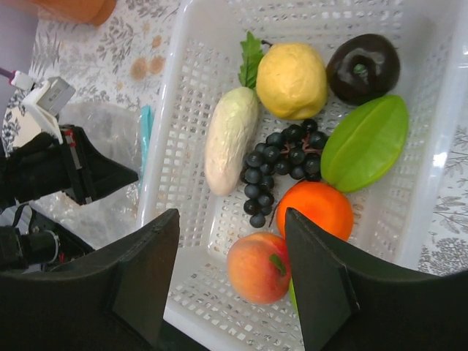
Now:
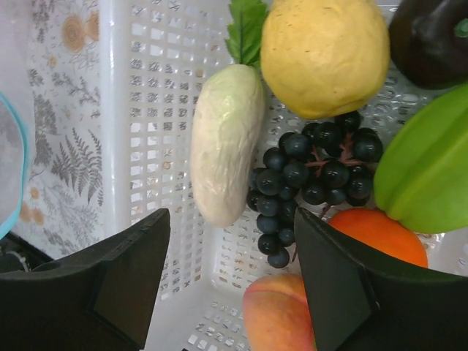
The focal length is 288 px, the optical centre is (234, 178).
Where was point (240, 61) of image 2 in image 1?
[245, 85]
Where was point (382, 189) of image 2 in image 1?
[323, 163]
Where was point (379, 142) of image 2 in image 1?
[324, 136]
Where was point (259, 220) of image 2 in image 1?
[246, 188]
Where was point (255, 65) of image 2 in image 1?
[253, 88]
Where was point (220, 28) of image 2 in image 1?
[236, 68]
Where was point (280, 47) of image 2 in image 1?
[264, 73]
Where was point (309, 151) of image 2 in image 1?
[283, 144]
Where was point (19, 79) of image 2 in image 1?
[91, 97]
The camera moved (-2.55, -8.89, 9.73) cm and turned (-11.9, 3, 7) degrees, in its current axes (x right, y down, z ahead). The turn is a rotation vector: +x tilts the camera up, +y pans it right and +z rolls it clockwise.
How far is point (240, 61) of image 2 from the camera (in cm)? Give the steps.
In image 1: (245, 85)
Lens distortion: small
Corrected for the turn = (245, 85) rotated by (11.9, -3, -7) degrees = (214, 13)
Disparity in y = 13 - 61 = -48 px
Pixels from centre = 13 - 178 = -165 px
Depth = (focal length · move down - pixels from centre · move ahead) / disparity = (288 · (-8.89) - (-165) · 9.73) / (-48) = (-2560.32 - (-1605.45)) / (-48) = -954.87 / (-48) = 19.9 cm
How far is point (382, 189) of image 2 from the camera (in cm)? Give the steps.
In image 1: (323, 163)
Lens distortion: small
Corrected for the turn = (323, 163) rotated by (11.9, -3, -7) degrees = (303, 92)
Disparity in y = 92 - 189 = -97 px
Pixels from centre = 92 - 178 = -86 px
Depth = (focal length · move down - pixels from centre · move ahead) / disparity = (288 · (-8.89) - (-86) · 9.73) / (-97) = (-2560.32 - (-836.78)) / (-97) = -1723.54 / (-97) = 17.8 cm
